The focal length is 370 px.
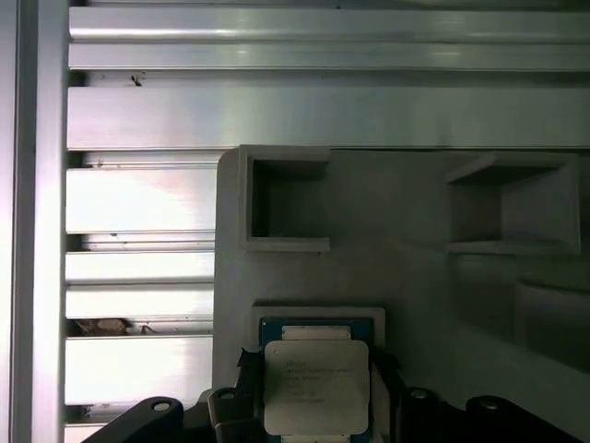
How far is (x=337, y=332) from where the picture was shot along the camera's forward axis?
154 mm

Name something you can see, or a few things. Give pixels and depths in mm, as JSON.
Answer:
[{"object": "tray", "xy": [396, 211], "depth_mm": 171}, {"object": "cpu", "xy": [314, 386], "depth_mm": 148}]

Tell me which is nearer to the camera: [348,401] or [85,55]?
[348,401]

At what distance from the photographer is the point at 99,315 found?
17.2 centimetres

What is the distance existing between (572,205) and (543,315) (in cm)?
5.2

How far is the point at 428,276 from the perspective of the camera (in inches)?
6.71

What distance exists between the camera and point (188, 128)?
0.577 feet

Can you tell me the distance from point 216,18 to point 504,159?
0.484 feet

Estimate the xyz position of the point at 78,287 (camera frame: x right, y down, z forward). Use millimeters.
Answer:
(-102, 29, 172)

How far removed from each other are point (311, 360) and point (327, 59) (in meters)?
0.142

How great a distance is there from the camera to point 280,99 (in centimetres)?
17.8

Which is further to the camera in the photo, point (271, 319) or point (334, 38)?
point (334, 38)

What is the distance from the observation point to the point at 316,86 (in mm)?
181

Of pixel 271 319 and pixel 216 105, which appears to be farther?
pixel 216 105

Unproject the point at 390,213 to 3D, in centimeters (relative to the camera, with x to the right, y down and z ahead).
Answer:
(4.5, -0.6, 17.1)

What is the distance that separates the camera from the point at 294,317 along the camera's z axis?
15.6 centimetres

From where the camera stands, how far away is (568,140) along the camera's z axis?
0.182m

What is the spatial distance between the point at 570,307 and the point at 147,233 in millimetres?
184
